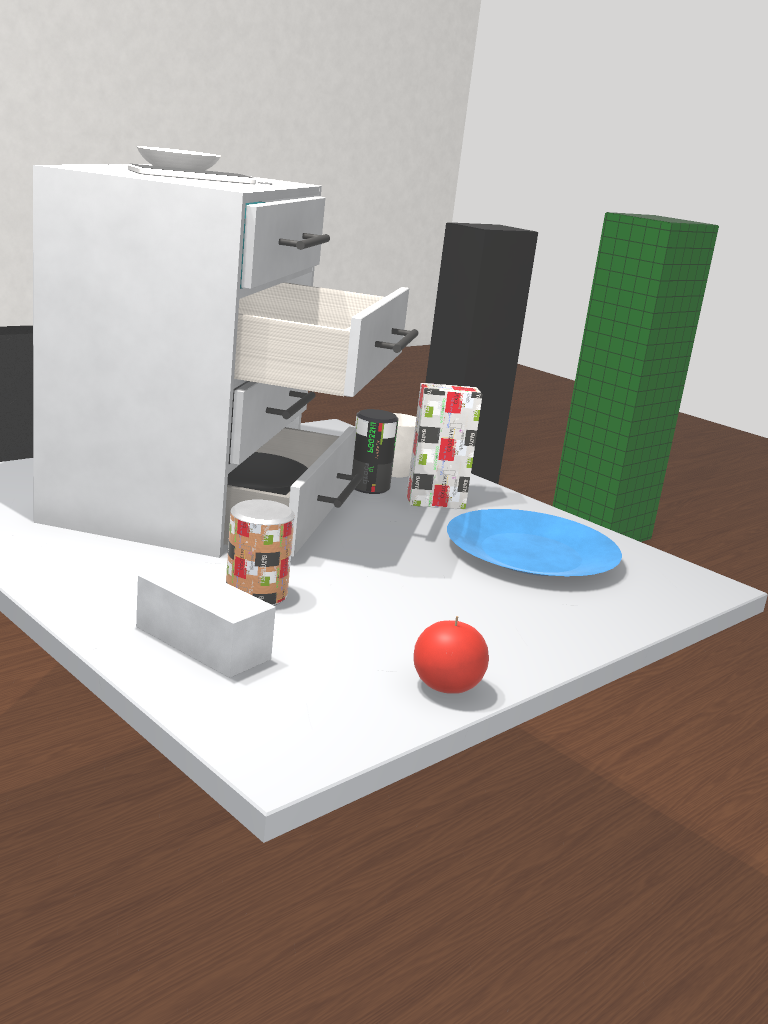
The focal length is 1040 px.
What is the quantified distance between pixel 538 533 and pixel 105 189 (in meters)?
0.760

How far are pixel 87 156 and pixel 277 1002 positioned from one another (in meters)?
4.131

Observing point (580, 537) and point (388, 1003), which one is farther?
point (388, 1003)

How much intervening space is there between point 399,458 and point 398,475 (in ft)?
0.103

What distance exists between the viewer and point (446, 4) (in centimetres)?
602.1

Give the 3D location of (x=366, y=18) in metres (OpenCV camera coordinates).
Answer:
(-0.095, -2.680, 5.642)

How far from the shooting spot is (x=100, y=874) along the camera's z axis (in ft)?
5.991

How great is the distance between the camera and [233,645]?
1040mm

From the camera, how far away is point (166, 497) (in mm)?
1320

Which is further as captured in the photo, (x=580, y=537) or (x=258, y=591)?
(x=580, y=537)

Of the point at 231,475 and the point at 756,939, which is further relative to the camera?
the point at 756,939

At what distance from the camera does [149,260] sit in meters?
1.226

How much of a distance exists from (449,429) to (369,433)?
0.125m

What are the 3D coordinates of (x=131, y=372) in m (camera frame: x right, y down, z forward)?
(-0.310, -0.171, 1.276)

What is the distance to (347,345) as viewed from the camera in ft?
4.034

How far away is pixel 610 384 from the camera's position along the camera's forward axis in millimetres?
3464

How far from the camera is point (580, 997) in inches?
66.33

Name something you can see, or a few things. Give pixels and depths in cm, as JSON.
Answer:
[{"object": "phone", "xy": [191, 174], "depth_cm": 130.8}]
